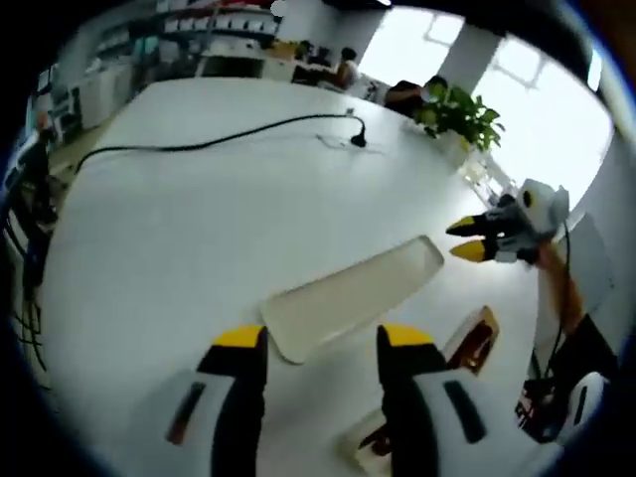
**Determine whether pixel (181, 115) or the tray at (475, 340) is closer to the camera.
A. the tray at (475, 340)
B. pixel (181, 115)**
A. the tray at (475, 340)

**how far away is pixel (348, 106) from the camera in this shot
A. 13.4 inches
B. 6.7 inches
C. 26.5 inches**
C. 26.5 inches

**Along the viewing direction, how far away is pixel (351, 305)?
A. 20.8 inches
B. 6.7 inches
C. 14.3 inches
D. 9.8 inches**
B. 6.7 inches

